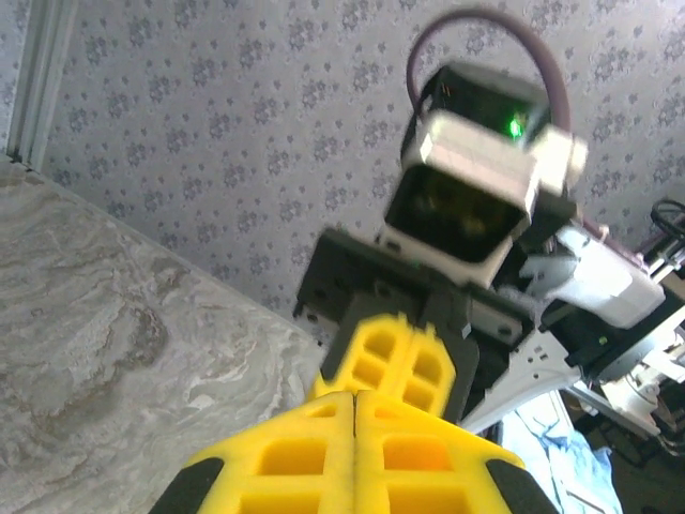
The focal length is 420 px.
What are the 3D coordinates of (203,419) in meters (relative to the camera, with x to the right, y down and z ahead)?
(-0.183, 0.205, 0.531)

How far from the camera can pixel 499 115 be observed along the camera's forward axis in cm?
19.7

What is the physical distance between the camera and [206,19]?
64.3cm

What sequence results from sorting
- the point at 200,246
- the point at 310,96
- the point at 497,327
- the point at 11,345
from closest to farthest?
the point at 497,327 → the point at 11,345 → the point at 310,96 → the point at 200,246

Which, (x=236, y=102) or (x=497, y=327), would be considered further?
(x=236, y=102)

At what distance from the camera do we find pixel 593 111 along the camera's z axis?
2.032 feet

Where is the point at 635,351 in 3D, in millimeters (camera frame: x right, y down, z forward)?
(282, 92, 408)

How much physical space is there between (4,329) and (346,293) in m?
0.503

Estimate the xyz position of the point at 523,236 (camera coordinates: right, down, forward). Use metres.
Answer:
(0.062, -0.008, 0.147)

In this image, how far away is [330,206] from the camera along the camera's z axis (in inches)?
29.15

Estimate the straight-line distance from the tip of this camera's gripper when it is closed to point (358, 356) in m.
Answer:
0.054

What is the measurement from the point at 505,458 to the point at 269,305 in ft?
2.639

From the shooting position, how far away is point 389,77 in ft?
2.102

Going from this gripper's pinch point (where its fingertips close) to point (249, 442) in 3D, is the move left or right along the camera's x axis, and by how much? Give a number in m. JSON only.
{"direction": "left", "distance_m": 0.017}

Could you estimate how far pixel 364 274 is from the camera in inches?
7.00

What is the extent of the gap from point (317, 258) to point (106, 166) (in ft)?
2.470

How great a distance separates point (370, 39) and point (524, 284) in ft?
1.641

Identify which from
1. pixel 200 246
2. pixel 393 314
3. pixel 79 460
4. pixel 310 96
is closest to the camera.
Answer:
pixel 393 314

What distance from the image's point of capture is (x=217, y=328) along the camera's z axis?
0.666 m

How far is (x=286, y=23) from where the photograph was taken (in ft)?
2.065

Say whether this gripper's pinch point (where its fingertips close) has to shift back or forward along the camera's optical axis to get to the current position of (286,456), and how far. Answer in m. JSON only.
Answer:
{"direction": "back", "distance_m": 0.022}

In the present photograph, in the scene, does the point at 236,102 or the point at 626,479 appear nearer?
the point at 236,102

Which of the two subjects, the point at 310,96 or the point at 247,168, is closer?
the point at 310,96

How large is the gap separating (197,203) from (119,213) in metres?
0.169

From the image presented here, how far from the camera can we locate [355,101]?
2.172 feet

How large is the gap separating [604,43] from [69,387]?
2.692 ft

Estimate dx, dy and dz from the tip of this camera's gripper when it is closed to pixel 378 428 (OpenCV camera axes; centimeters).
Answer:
(0.4, -0.6, -2.1)
